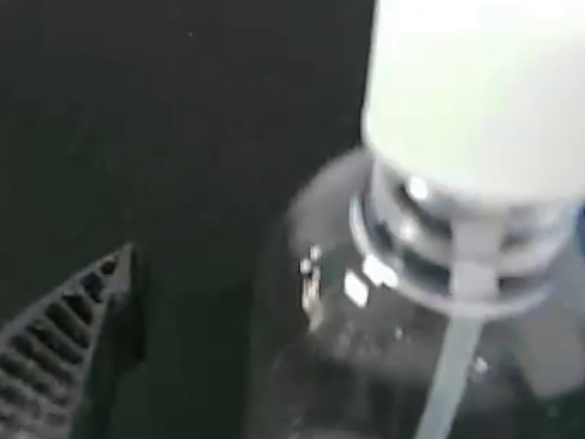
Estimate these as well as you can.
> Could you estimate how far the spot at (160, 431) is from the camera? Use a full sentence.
From the lens, the spot at (160, 431) is about 0.175 m away.
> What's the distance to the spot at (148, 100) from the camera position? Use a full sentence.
Measured from the camera, the spot at (148, 100) is 0.240 m away.
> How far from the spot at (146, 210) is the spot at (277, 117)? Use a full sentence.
As the crow flies, the spot at (277, 117) to the spot at (146, 210) is 0.052 m.
